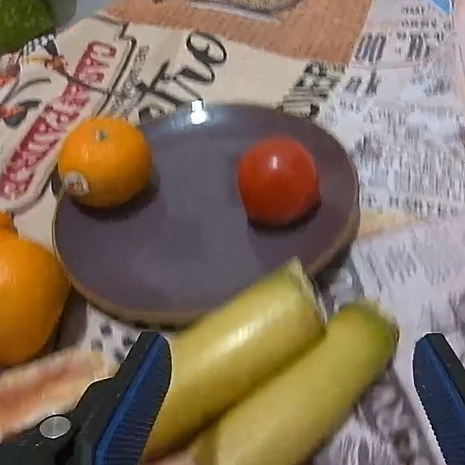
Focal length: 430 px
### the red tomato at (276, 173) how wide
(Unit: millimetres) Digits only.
45

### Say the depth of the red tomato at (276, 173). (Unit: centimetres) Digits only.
23.6

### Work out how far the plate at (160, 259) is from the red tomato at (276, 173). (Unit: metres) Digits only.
0.083

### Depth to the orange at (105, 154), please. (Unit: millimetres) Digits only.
242

